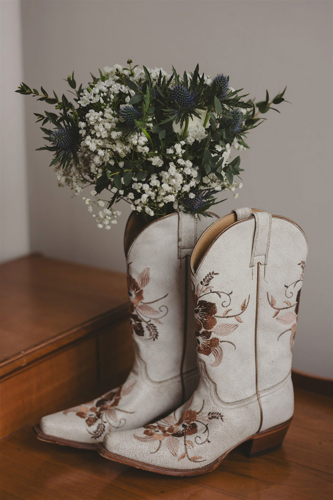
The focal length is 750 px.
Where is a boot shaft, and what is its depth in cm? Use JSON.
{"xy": [246, 301], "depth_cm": 98.8}
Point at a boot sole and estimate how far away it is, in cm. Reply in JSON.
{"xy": [246, 445], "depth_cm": 105.4}
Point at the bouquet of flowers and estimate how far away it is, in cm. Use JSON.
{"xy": [150, 139], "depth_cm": 97.9}
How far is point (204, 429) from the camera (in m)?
1.00
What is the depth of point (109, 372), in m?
1.29
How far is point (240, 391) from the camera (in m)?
1.01
